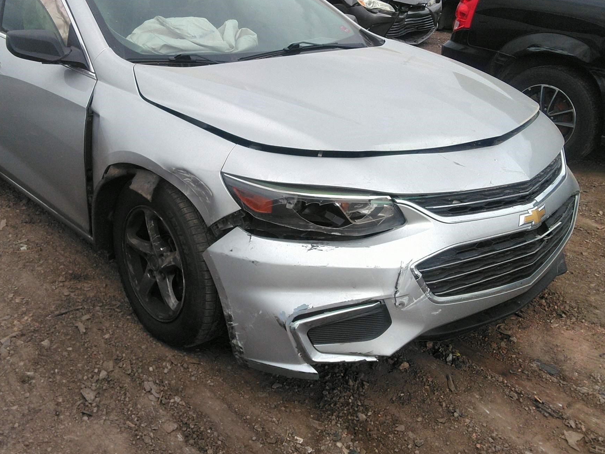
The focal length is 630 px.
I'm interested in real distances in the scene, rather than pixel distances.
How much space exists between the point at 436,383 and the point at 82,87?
2026 mm

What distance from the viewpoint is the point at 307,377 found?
7.39 ft

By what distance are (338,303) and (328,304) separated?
0.03 meters

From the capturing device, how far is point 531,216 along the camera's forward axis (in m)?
2.41

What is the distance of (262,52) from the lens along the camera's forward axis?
3059mm

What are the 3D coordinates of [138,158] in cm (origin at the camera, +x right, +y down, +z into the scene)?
(-66, -28, 247)

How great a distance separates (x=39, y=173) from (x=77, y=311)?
2.59ft

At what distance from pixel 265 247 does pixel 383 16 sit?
808cm

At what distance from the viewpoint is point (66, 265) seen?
3.43 m

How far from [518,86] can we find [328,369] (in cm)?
338

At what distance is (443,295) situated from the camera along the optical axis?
7.40 ft

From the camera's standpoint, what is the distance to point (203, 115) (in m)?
2.38

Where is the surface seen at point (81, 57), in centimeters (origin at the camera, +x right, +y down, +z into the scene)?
(-101, -78, 278)

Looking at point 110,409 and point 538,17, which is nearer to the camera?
point 110,409

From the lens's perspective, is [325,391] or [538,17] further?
[538,17]

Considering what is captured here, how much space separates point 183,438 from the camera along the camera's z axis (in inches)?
91.3

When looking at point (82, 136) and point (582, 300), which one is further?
point (582, 300)

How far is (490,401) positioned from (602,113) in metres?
2.91

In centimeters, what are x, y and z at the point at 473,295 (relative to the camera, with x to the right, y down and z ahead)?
(61, 25, 234)

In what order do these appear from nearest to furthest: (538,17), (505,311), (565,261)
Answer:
1. (505,311)
2. (565,261)
3. (538,17)

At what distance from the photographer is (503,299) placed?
2.49 meters

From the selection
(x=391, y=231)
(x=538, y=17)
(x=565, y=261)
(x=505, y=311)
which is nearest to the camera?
(x=391, y=231)

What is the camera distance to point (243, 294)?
2.22 m
